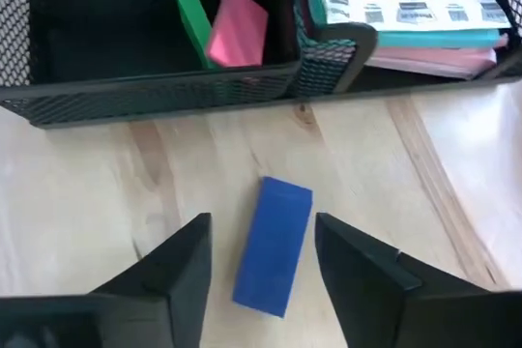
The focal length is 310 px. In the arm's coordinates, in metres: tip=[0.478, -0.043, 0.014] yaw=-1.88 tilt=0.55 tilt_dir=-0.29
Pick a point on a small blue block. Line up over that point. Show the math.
Small blue block: pixel (274, 245)
Spot straight below the gripper: (269, 225)
Error right in the picture ≈ 0.002 m
Error up in the picture ≈ -0.007 m
Picture right, in the arm's axes = (cos(yaw), sin(yaw)) = (cos(-1.88), sin(-1.88)) = (-0.304, -0.953)
Picture up, in the arm's axes = (-sin(yaw), cos(yaw)) = (0.953, -0.304)
Move = error right * picture right + error up * picture up = 0.002 * (-0.304, -0.953) + (-0.007) * (0.953, -0.304) = (-0.007, 0.000) m
New position = tip + move = (0.478, -0.043) + (-0.007, 0.000) = (0.471, -0.043) m
Distance to move = sqrt((-0.007)^2 + 0.000^2) = 0.007 m
Lined up to begin with (within 0.02 m)? 0.007 < 0.02, so yes
